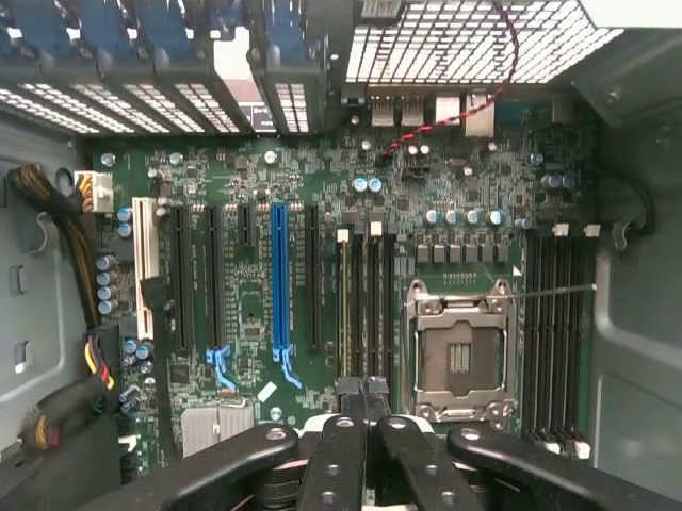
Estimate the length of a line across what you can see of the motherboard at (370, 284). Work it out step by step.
True size ≈ 31.7 cm
Endpoints: (100, 310), (589, 264)
Size in pixels = √((589 - 100)² + (310 - 264)²) = 491 px
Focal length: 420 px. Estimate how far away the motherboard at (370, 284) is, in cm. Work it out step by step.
Depth = focal length · true size / size in pixels = 420 · 31.7 / 491 = 27.1 cm
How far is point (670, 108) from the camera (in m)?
0.19
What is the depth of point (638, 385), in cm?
24.4
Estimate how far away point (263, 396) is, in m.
0.28
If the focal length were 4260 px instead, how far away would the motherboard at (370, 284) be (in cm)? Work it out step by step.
Depth = focal length · true size / size in pixels = 4260 · 31.7 / 491 = 275.0 cm
